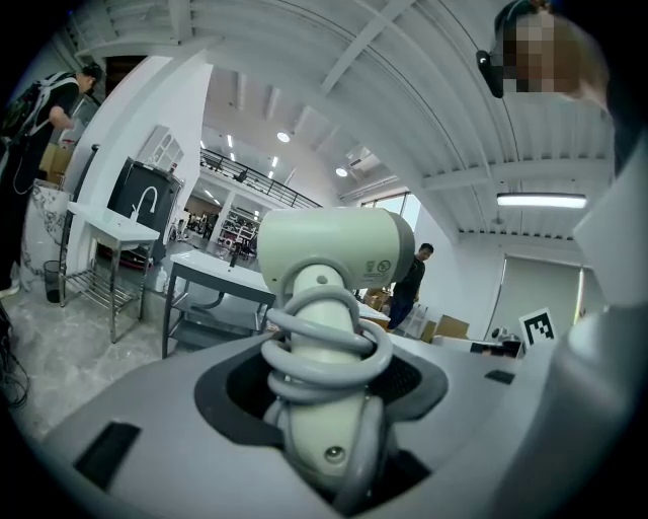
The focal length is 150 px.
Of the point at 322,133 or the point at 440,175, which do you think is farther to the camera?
the point at 322,133

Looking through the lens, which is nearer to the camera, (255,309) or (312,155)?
(255,309)

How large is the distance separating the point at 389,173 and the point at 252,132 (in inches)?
245.67

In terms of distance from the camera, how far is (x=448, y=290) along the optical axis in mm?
2705

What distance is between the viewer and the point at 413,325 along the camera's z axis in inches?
109.94

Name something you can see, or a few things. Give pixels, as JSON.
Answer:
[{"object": "handle", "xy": [322, 350]}, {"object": "barrel", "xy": [339, 248]}]

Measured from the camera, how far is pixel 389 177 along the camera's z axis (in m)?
4.840

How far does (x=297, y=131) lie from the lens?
539.3 centimetres

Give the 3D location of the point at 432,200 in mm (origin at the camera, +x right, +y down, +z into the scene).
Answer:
(1742, -921, 2031)

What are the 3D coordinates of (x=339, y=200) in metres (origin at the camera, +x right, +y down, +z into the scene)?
(0.887, -3.091, 7.801)

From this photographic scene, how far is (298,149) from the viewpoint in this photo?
6347 mm

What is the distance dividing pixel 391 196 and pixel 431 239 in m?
2.877

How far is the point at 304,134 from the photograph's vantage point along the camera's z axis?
5.525m

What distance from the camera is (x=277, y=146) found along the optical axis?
6.121m

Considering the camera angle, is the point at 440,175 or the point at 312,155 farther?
the point at 312,155

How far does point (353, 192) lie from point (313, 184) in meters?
2.093

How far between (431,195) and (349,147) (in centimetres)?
478.7

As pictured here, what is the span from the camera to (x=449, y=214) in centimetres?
233.7
